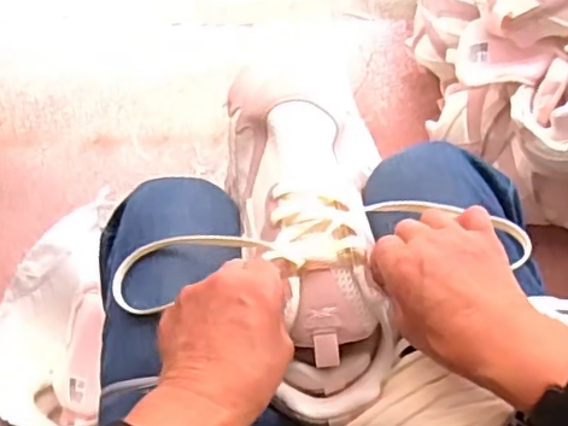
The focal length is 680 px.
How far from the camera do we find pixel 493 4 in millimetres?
698

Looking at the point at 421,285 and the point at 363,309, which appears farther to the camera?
the point at 363,309

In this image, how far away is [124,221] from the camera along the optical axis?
499 mm

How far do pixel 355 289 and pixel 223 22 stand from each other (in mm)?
651

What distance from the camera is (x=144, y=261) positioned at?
1.514 ft

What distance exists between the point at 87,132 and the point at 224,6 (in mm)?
270

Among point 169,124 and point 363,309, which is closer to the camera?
point 363,309

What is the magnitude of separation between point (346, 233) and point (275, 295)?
0.094 metres

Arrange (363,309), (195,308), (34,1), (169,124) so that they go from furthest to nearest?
(34,1) → (169,124) → (363,309) → (195,308)

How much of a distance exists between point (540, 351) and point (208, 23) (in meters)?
0.786

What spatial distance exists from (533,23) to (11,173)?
699mm

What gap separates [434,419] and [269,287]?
131 mm

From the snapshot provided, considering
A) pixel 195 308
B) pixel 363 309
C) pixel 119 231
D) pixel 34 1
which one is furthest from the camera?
pixel 34 1

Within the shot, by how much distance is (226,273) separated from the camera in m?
0.383

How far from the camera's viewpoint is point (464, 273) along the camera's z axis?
1.233 ft

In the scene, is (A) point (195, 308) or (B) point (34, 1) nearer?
(A) point (195, 308)

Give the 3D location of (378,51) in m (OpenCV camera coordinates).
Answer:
(0.135, -0.230, 0.971)

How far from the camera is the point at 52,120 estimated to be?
38.07 inches

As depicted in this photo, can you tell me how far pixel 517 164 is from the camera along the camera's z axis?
0.782 metres

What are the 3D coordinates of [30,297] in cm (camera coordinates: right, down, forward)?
(-24.8, 8.4, 67.6)

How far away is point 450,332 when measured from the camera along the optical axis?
1.186 ft

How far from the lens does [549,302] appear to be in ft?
1.534

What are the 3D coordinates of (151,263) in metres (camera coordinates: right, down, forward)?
(-0.089, 0.035, 0.462)
